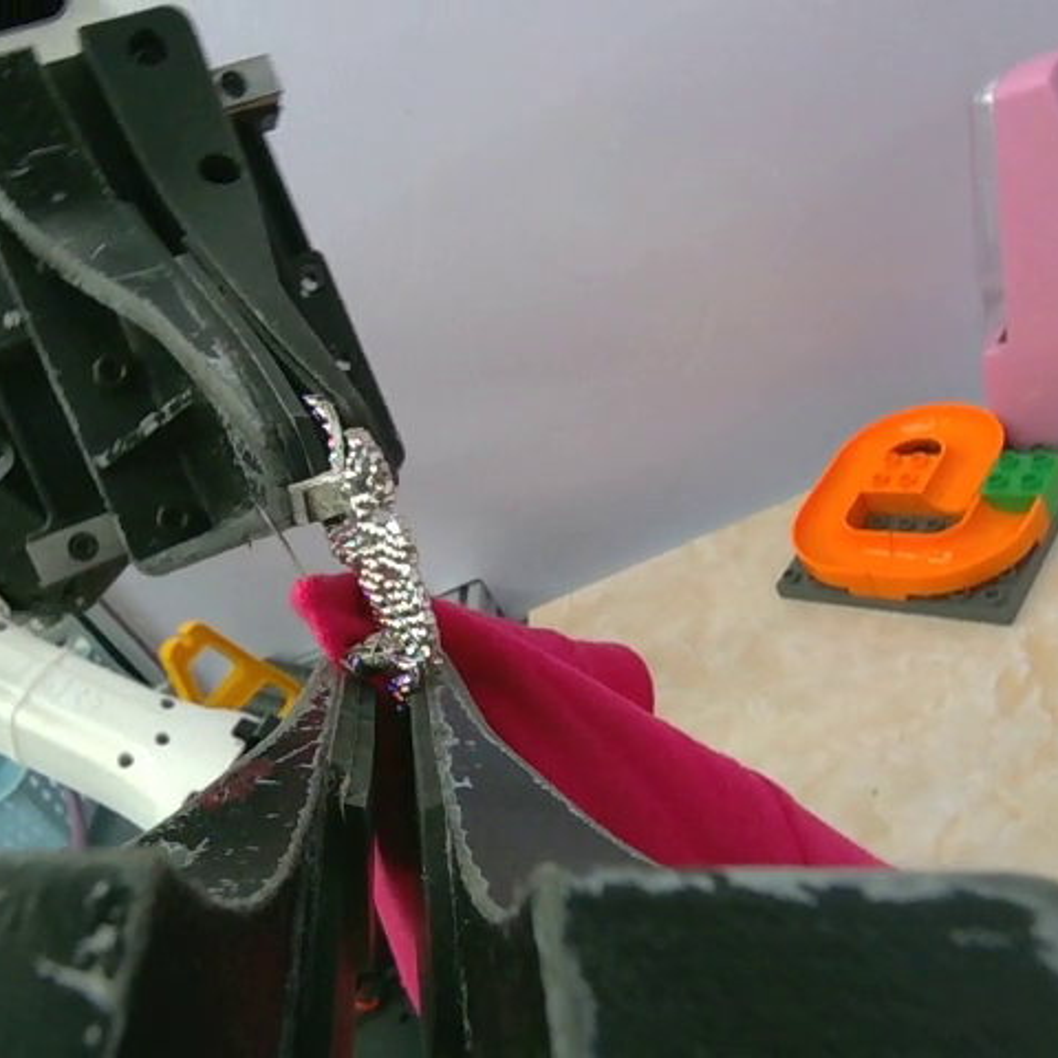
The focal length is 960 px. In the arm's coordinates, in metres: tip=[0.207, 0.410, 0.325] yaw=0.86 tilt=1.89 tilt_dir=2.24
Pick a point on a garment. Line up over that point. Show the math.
Garment: at (563, 693)
Going straight down, the gripper lands at: (391, 666)
Gap right in the image ≈ 0.022 m
Gap up in the image ≈ -0.002 m
Image right, in the arm's axes = (cos(yaw), sin(yaw)) = (cos(0.86), sin(0.86)) = (0.652, 0.758)
Image up, in the arm's axes = (-sin(yaw), cos(yaw)) = (-0.758, 0.652)
Move = gap right × image right + gap up × image up = 0.022 × (0.652, 0.758) + (-0.002) × (-0.758, 0.652) = (0.016, 0.015) m
New position = tip + move = (0.207, 0.410) + (0.016, 0.015) = (0.223, 0.425) m
Length of the move = √(0.016² + 0.015²) = 0.022 m
Lined up before moving (within 0.02 m)? 0.022 ≥ 0.02, so no
